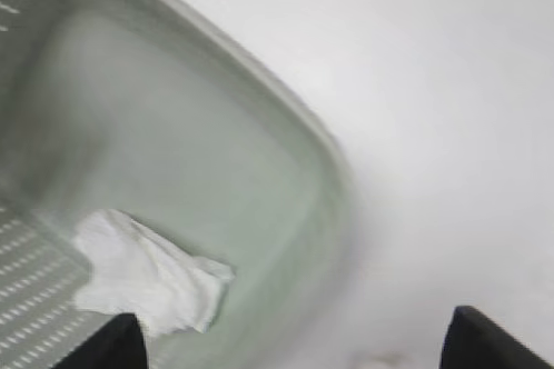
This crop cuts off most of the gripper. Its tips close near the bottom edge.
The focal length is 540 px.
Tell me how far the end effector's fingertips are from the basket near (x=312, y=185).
171 mm.
